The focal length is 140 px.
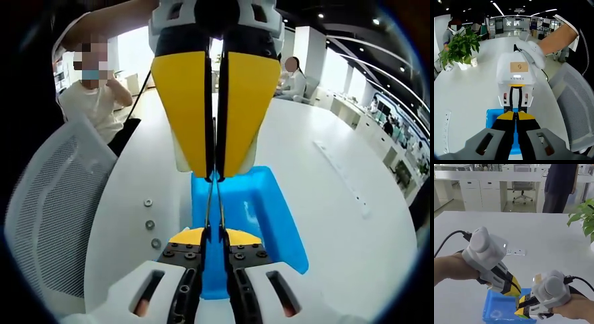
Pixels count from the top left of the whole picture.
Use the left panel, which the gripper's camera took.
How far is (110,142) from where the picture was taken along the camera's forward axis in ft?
2.136

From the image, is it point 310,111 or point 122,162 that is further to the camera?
point 310,111

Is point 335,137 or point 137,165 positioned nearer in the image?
point 137,165

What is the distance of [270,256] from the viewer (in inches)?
6.22

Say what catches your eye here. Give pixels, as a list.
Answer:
- tweezers (221, 204)

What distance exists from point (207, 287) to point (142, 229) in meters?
0.126

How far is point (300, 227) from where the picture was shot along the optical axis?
0.624ft

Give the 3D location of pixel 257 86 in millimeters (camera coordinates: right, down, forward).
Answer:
(14, -27, 42)

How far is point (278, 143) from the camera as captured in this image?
1.184 ft

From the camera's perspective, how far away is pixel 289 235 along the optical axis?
146 mm

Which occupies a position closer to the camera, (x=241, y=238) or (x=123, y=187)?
(x=241, y=238)

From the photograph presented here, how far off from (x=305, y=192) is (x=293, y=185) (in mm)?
31

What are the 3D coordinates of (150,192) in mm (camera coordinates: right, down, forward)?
(-118, 48, 233)

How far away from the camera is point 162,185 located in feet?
0.807

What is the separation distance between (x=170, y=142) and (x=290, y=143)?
330 mm

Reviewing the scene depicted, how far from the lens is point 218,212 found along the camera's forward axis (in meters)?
0.210

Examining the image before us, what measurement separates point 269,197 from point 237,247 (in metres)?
0.144

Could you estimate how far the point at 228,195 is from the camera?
0.233 meters
